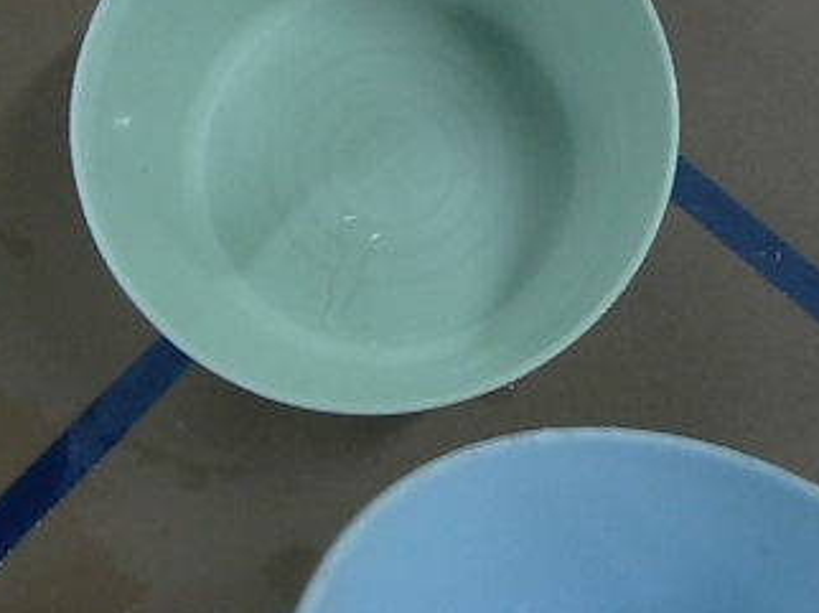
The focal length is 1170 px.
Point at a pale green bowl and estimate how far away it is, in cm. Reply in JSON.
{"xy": [377, 105], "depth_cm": 27.5}
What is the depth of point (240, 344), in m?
0.240
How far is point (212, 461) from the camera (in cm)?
25.9
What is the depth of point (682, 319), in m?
0.268
